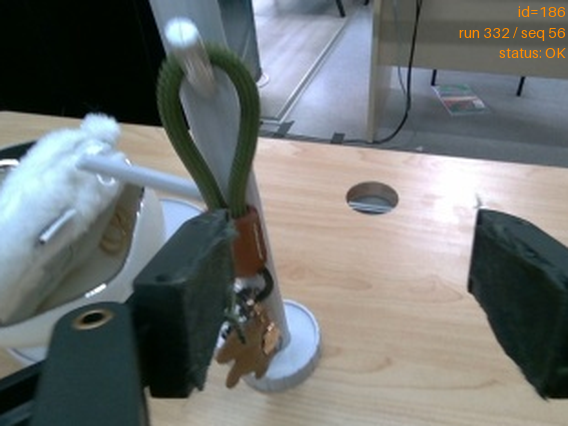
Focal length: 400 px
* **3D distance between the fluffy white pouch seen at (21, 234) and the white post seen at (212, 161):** 10.2 centimetres.
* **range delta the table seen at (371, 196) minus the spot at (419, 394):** 16.1 centimetres.
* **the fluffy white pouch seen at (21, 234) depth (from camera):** 18.6 centimetres.
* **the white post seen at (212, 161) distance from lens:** 14.7 centimetres.
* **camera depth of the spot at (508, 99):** 176.8 centimetres.
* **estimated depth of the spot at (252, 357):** 20.5 centimetres.
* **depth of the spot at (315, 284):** 30.3 centimetres.
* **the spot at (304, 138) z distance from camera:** 167.6 centimetres.
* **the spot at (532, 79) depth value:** 189.4 centimetres.
